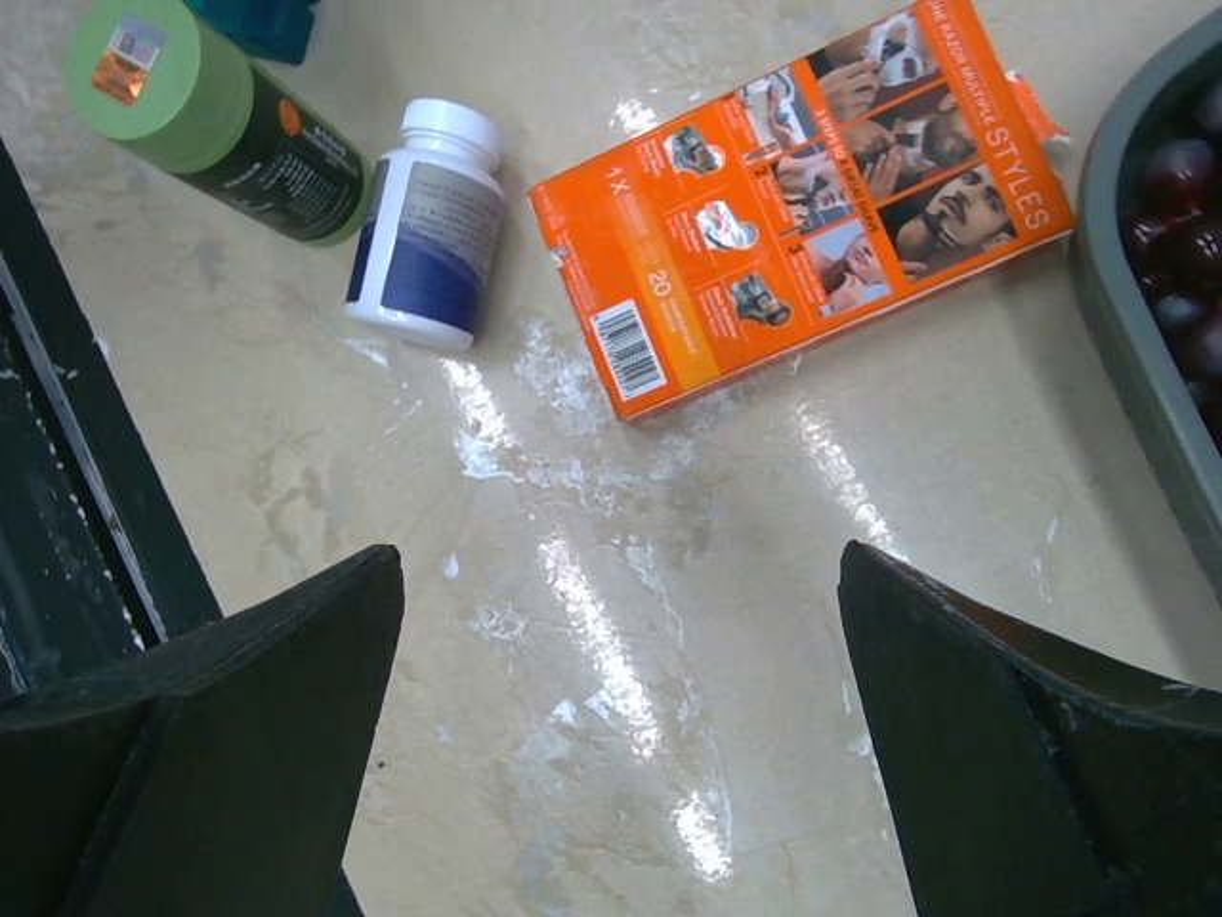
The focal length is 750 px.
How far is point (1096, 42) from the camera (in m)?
0.280
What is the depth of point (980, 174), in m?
0.262
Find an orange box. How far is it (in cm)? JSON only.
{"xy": [875, 170], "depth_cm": 26.8}
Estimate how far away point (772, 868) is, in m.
0.292
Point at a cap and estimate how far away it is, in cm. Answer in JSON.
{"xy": [440, 115], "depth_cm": 27.8}
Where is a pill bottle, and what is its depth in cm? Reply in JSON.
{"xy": [430, 230], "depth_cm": 27.4}
